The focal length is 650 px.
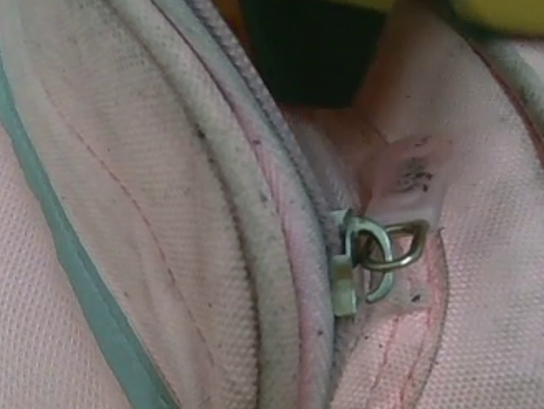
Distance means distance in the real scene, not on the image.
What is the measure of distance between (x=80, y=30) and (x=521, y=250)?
0.07m

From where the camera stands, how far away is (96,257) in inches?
4.43

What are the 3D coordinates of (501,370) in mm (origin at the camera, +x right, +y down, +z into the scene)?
(32, 23, 89)

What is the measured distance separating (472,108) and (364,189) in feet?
0.07

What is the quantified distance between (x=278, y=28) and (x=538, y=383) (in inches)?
2.53

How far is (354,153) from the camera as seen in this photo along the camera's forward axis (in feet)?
0.37

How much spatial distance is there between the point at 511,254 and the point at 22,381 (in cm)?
9.3

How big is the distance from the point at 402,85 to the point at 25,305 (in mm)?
86

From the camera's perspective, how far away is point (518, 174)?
3.93 inches

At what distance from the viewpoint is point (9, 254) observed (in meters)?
0.14

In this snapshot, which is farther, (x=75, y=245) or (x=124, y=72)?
(x=75, y=245)

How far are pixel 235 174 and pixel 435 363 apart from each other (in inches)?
1.64

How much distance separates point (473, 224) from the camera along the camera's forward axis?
3.92 inches

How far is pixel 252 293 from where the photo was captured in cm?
7.3

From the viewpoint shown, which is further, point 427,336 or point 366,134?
point 366,134

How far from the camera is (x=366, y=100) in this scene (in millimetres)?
118

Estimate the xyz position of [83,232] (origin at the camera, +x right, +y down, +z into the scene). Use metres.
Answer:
(-0.034, 0.005, 0.114)

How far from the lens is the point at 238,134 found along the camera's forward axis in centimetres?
7.6

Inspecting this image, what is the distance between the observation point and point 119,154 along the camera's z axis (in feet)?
0.32

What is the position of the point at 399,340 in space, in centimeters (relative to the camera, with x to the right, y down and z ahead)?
(1.8, 2.0, 9.4)
